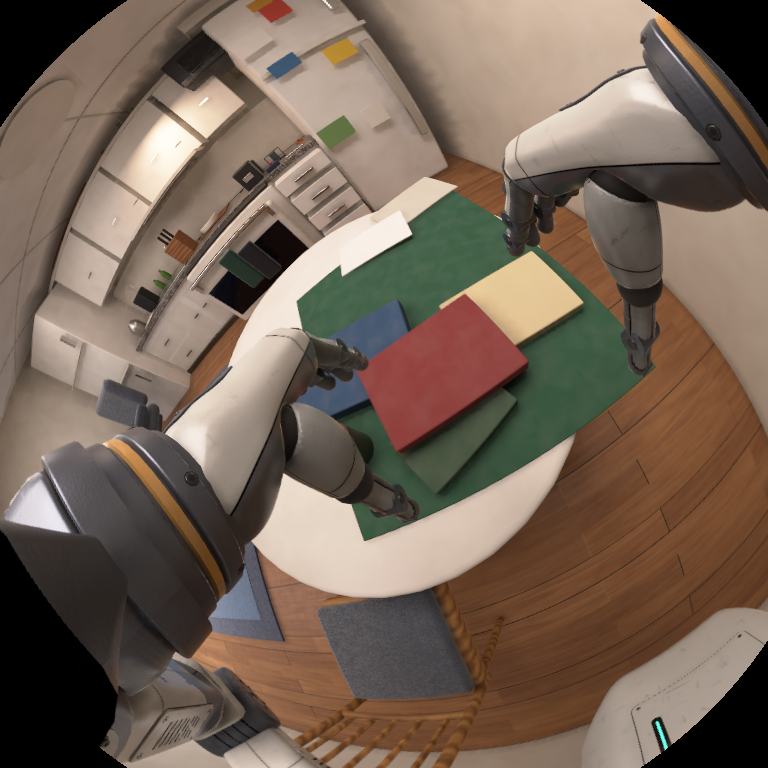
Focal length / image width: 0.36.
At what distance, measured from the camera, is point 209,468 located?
0.201ft

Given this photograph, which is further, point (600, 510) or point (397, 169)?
point (397, 169)

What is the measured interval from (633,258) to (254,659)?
9.334ft

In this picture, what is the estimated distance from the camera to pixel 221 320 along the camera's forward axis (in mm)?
2896

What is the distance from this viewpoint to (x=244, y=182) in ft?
6.041

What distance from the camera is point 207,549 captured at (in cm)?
4.8

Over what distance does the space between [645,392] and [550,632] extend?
114.4 cm

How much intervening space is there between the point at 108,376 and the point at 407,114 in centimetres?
434.8

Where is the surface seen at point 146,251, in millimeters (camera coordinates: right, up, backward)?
(-2924, 1631, -2260)

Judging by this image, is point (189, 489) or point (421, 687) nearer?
point (189, 489)

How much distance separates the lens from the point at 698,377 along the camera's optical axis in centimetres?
70.0

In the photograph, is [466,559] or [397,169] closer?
[466,559]

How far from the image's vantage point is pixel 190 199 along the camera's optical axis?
209.9 cm

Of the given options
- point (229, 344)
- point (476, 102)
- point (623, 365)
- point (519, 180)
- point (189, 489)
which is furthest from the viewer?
point (229, 344)

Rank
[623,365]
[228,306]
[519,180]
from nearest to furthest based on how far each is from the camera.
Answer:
[519,180], [623,365], [228,306]

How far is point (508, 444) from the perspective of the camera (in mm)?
445

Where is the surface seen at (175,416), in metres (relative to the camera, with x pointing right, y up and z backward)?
(-0.067, -0.011, -0.072)

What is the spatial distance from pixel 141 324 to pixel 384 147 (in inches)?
130.30

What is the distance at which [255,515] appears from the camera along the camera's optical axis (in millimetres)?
70

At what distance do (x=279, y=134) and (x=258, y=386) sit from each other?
3.402 metres

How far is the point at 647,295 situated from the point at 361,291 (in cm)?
75.6

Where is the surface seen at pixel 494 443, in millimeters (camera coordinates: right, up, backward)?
(195, -105, -458)

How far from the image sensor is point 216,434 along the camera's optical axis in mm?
67
